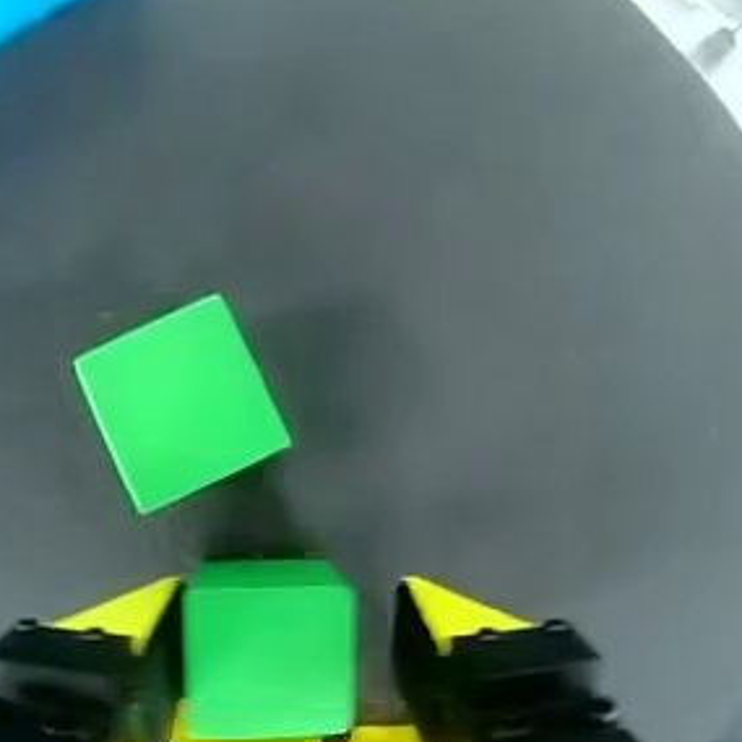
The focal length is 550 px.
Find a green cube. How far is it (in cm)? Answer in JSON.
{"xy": [175, 391], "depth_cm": 8.8}
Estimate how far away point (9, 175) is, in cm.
11.7
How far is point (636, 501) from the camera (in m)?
0.124
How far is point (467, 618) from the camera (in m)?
0.085
